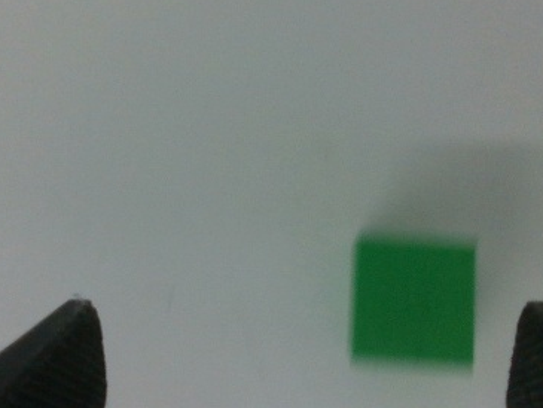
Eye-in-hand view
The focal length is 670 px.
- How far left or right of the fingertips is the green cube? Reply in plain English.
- 0.053 m to the right to line up with the green cube.
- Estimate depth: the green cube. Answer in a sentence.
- The green cube sits about 0.276 m away.
